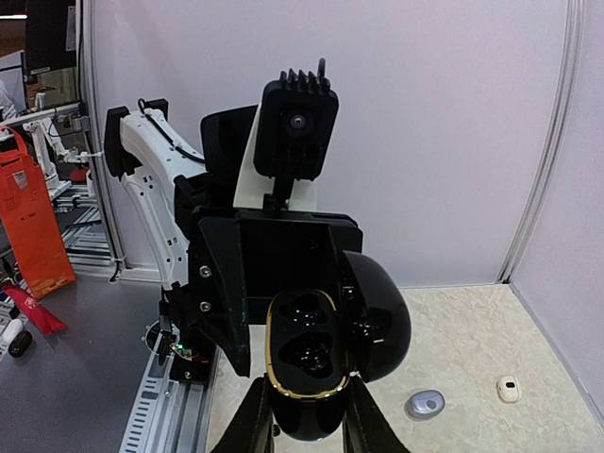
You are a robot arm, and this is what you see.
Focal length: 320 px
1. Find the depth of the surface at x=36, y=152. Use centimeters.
91.5 cm
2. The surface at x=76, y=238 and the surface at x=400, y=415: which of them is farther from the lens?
The surface at x=76, y=238
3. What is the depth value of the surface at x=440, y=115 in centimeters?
58.4 cm
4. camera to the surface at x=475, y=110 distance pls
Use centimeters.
57.8 cm
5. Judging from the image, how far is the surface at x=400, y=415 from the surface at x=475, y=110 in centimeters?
59.7 cm
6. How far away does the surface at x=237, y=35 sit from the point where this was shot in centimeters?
49.9 cm
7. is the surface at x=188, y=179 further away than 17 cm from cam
Yes
